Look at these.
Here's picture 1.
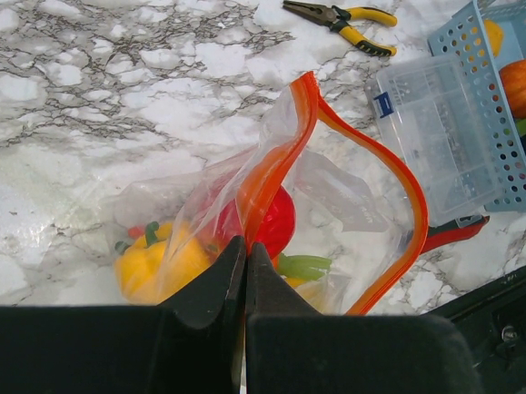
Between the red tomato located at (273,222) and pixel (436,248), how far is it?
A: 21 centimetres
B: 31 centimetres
B
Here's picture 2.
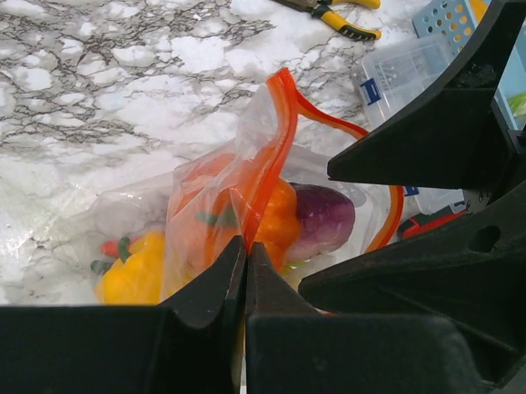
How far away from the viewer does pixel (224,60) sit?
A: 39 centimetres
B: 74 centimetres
A
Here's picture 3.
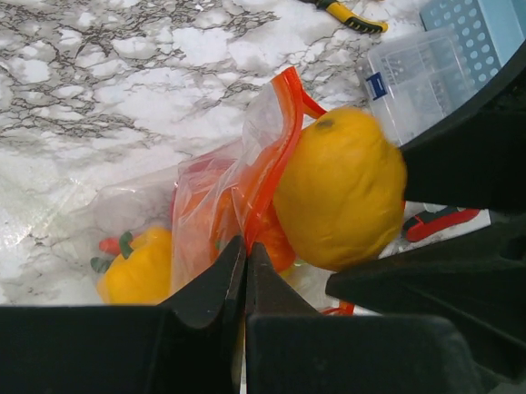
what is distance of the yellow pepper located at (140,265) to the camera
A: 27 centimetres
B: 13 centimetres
A
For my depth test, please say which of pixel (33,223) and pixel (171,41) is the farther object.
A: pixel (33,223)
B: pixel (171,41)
B
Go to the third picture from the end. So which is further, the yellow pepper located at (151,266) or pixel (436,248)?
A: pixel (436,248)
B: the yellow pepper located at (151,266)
A
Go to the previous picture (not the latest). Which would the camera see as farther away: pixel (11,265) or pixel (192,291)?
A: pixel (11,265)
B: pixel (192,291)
A
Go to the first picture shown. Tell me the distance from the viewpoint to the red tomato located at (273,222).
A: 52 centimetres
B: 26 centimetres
B
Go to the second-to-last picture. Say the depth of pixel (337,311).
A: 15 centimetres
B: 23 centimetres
A
